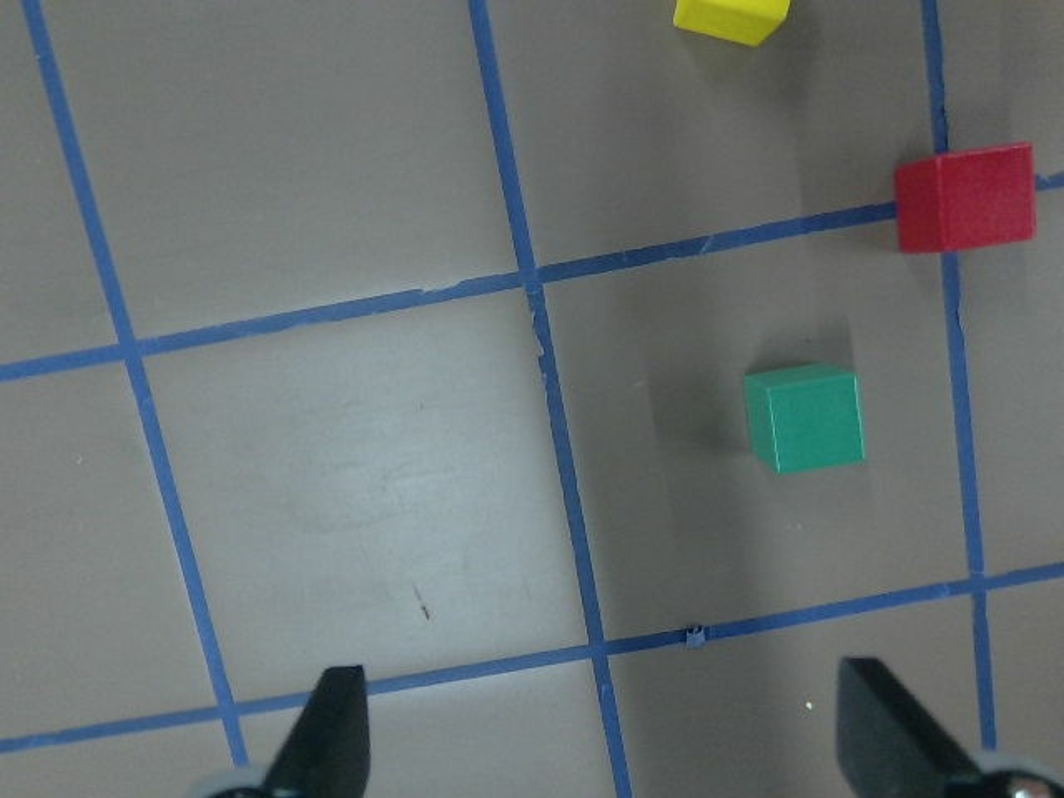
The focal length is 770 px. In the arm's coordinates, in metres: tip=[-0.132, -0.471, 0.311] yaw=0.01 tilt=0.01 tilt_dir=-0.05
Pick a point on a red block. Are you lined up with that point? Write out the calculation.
Red block: at (961, 200)
Going straight down, the gripper lands at: (554, 437)
Gap right in the picture ≈ 0.215 m
Gap up in the picture ≈ 0.129 m
Picture right, in the arm's axes = (cos(yaw), sin(yaw)) = (cos(0.01), sin(0.01)) = (1.000, 0.010)
Picture up, in the arm's axes = (-sin(yaw), cos(yaw)) = (-0.010, 1.000)
Move = gap right * picture right + gap up * picture up = 0.215 * (1.000, 0.010) + 0.129 * (-0.010, 1.000) = (0.214, 0.131) m
Goal = tip + move = (-0.132, -0.471) + (0.214, 0.131) = (0.082, -0.340) m
Length of the move = sqrt(0.214^2 + 0.131^2) = 0.251 m
Lined up (within 0.02 m)? 0.251 >= 0.02, so no
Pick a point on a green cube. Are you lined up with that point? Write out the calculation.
Green cube: at (803, 411)
Going straight down, the gripper lands at: (554, 437)
Gap right in the picture ≈ 0.135 m
Gap up in the picture ≈ 0.019 m
Picture right, in the arm's axes = (cos(yaw), sin(yaw)) = (cos(0.01), sin(0.01)) = (1.000, 0.010)
Picture up, in the arm's axes = (-sin(yaw), cos(yaw)) = (-0.010, 1.000)
Move = gap right * picture right + gap up * picture up = 0.135 * (1.000, 0.010) + 0.019 * (-0.010, 1.000) = (0.135, 0.020) m
Goal = tip + move = (-0.132, -0.471) + (0.135, 0.020) = (0.003, -0.451) m
Length of the move = sqrt(0.135^2 + 0.020^2) = 0.136 m
Lined up (within 0.02 m)? 0.136 >= 0.02, so no
